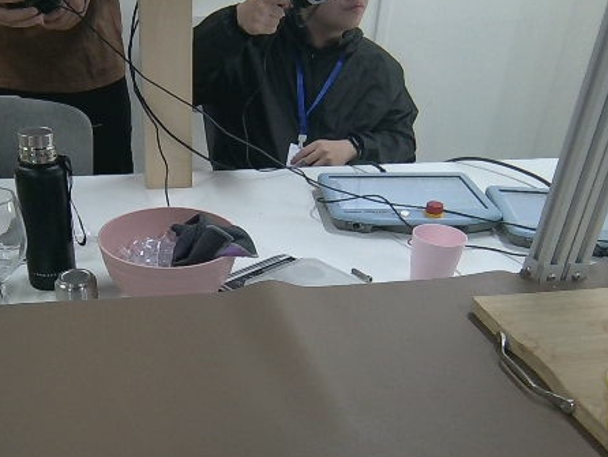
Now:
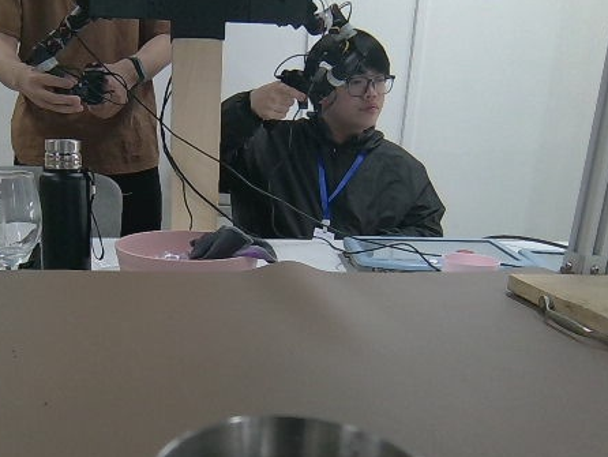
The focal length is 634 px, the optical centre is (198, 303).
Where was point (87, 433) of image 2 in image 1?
out of view
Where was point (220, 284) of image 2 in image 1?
[206, 317]
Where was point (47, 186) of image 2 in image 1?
[25, 182]
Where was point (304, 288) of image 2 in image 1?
[284, 322]
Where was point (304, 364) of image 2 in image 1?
[288, 452]
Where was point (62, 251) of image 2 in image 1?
[45, 243]
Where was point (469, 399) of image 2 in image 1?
out of view
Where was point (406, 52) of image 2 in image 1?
out of view
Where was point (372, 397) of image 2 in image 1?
out of view
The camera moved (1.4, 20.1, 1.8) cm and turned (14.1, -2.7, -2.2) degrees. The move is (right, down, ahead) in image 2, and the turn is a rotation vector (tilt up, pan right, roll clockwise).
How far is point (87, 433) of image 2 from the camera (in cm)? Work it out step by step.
Same point in image 1: out of view, so can't triangulate
Depth by eye ≈ 34.6 cm
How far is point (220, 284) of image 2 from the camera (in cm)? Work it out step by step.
Same point in image 1: (206, 317)
Lens distortion: small
Corrected for the turn = (206, 317) rotated by (-14.1, 2.7, 2.2) degrees = (233, 478)
Shift in y = 478 − 284 = 194 px
Pixels from centre = 478 − 303 = 175 px
Depth = (focal length × move down − pixels from centre × move ahead) / shift = (634 × 20.1 − 175 × 1.8) / 194 = (12743.4 − 315) / 194 = 12428.4 / 194 = 64.1 cm
